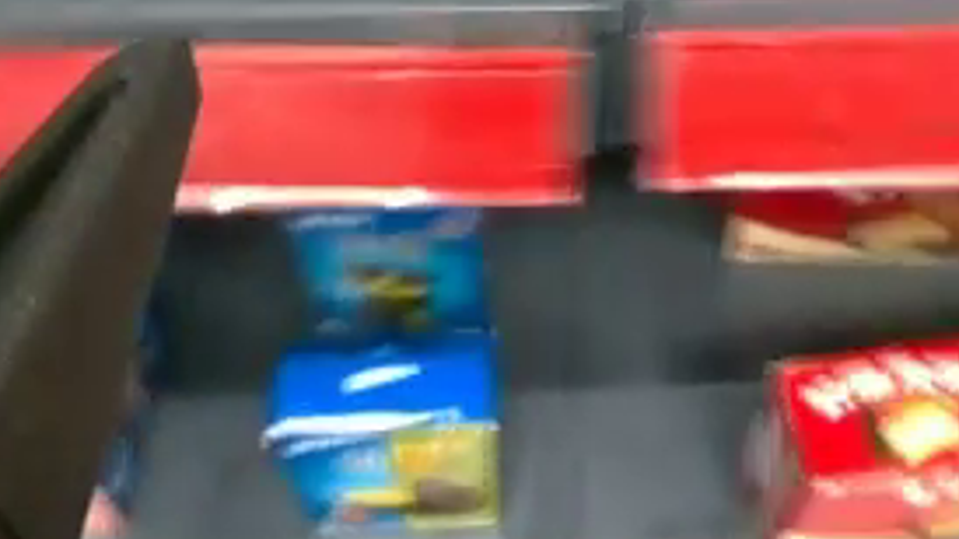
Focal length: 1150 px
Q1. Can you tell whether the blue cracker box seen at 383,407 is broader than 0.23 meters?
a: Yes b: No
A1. b

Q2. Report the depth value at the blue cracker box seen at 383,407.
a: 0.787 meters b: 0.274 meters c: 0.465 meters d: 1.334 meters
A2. c

